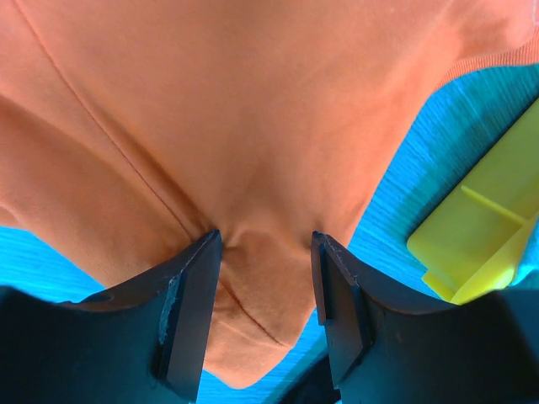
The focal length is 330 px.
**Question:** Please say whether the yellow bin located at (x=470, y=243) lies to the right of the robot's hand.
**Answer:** yes

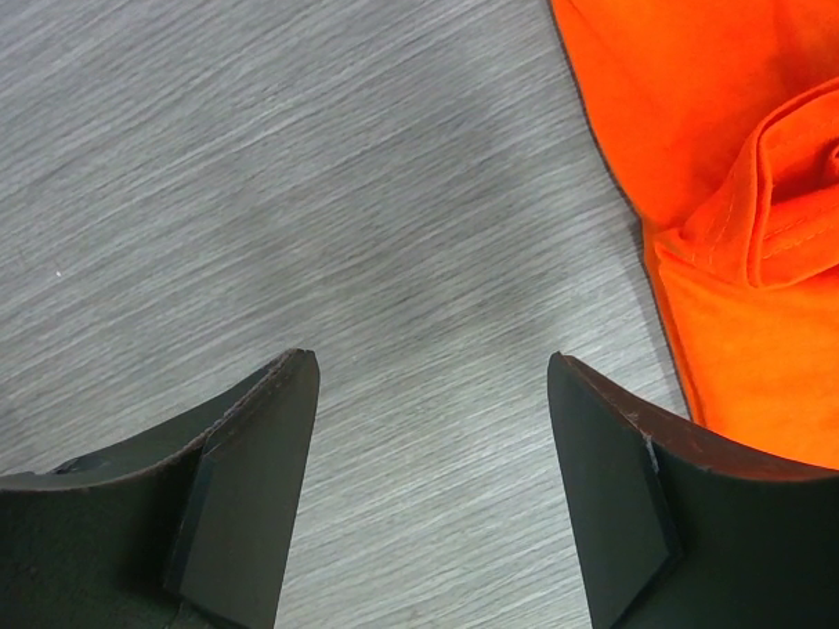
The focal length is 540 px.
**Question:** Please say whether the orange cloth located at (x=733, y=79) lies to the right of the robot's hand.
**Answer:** yes

